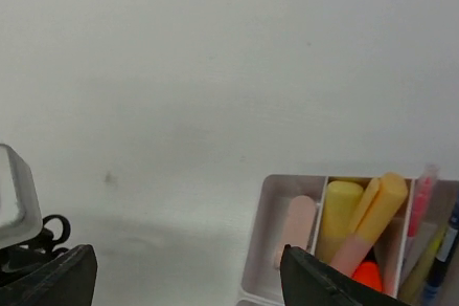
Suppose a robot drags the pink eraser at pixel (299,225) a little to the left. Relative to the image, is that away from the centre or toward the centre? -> Toward the centre.
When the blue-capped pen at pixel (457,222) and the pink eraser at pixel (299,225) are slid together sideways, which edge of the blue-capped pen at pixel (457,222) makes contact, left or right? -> Left.
